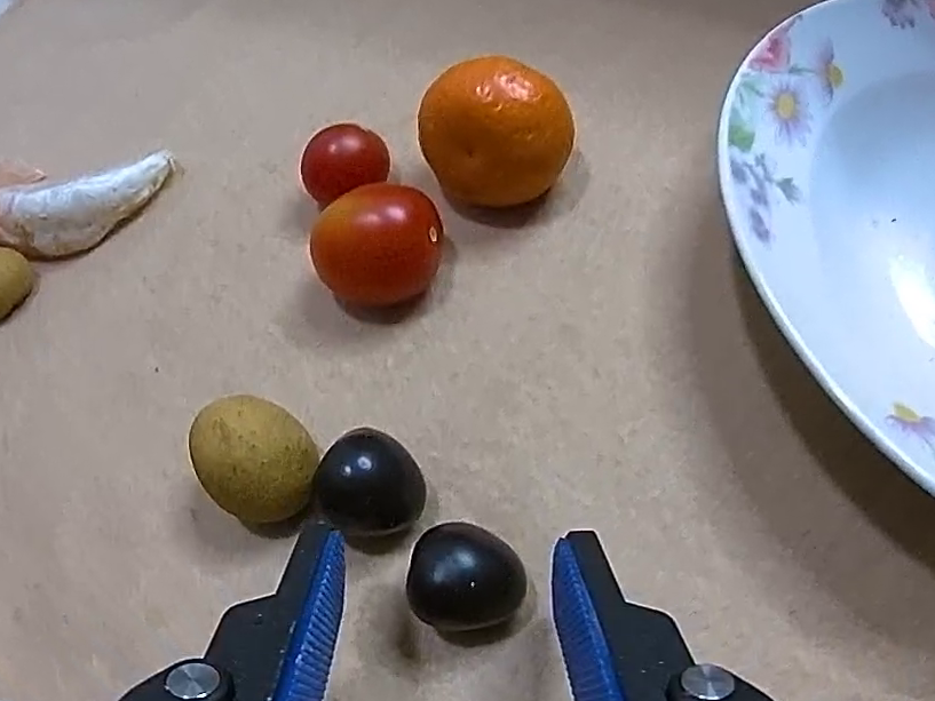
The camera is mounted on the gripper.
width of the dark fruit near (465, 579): 2 cm.
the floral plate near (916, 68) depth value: 16 cm.
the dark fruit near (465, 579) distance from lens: 12 cm.
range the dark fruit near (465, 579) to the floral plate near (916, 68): 19 cm.
